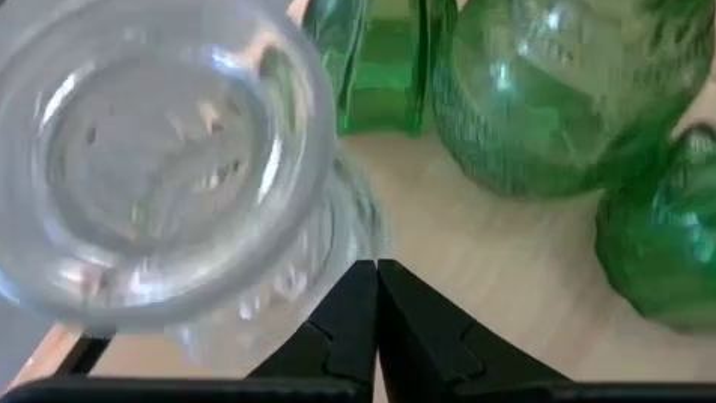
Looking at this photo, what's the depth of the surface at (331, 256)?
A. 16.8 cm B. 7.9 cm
A
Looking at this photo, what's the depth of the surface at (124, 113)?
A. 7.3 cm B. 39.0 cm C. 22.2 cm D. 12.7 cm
D
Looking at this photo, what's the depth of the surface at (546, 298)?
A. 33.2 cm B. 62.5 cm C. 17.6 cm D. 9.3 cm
C
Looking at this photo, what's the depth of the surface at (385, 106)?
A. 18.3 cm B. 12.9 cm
A
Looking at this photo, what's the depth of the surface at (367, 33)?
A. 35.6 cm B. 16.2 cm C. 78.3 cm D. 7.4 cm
B
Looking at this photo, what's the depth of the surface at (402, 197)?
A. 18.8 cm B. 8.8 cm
A
